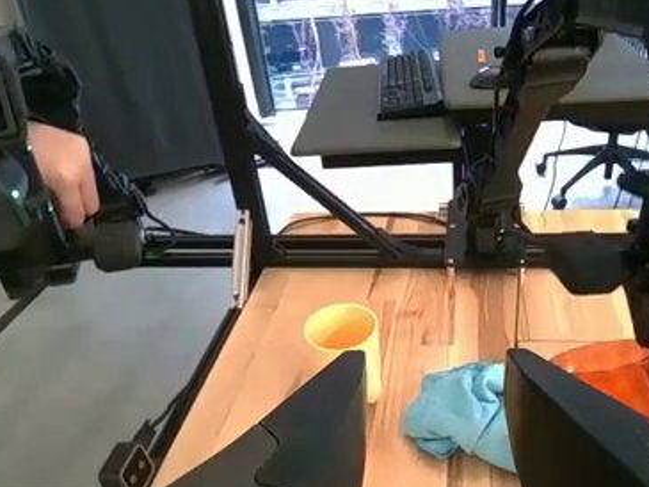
Which is at a greater distance from the camera, the surface at (x=157, y=71) or the surface at (x=578, y=219)?
=> The surface at (x=157, y=71).
Which is farther from the spot the photo was taken from, the surface at (x=228, y=32) or the surface at (x=136, y=150)?
=> The surface at (x=136, y=150).
Okay, the surface at (x=552, y=80) versus the surface at (x=228, y=207): which one's closer to the camera?
=> The surface at (x=552, y=80).
Could you tell me how far apart the surface at (x=552, y=80) and the surface at (x=228, y=207) really are in cm?
=> 264.2 centimetres.
